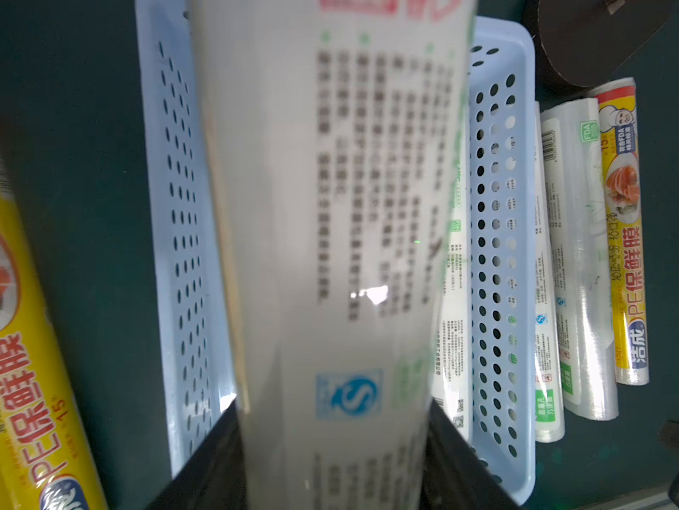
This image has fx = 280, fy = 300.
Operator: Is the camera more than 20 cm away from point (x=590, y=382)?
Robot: yes
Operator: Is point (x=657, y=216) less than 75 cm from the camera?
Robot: yes
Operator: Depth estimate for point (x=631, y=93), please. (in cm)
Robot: 28.4 cm
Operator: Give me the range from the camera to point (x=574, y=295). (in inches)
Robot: 11.2 in
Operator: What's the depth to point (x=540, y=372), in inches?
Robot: 10.6 in
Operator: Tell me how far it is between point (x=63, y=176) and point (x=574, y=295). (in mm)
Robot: 448 mm
